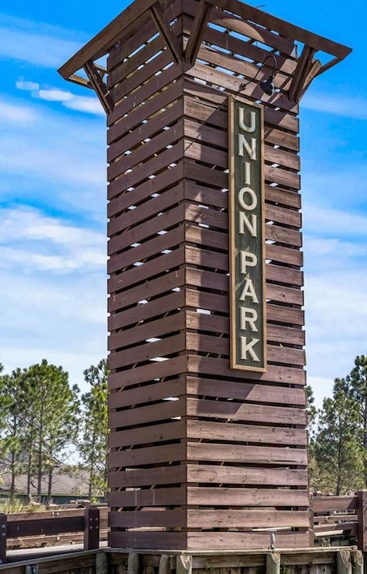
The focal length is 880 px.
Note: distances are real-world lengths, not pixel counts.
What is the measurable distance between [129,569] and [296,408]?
3.93m

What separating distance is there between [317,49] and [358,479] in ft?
127

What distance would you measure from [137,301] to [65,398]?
36.2 metres

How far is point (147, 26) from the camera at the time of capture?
16087 millimetres

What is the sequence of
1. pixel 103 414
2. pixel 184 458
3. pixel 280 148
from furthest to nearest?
pixel 103 414
pixel 280 148
pixel 184 458

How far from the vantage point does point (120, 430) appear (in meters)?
15.6

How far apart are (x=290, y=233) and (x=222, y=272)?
1844mm

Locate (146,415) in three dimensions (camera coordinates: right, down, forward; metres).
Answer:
(-0.62, 2.15, 14.79)

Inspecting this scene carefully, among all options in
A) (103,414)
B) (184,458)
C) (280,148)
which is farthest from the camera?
(103,414)

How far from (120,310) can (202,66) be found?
455 centimetres

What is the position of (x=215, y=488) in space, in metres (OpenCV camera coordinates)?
(0.51, 3.17, 13.95)

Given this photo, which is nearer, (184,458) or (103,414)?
(184,458)

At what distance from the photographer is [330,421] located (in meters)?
51.6

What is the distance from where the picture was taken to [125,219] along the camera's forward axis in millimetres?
16215

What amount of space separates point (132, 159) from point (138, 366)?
3806 mm

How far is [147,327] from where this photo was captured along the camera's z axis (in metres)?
15.0

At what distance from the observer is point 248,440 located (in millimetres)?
14457

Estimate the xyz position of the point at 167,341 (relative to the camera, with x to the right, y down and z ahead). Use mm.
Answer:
(-268, 890, 14505)

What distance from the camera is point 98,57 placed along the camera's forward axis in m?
17.1

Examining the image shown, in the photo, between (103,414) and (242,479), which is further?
(103,414)

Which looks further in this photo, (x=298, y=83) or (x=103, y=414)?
(x=103, y=414)

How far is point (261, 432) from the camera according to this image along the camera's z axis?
48.2 feet

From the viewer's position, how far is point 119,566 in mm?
14651
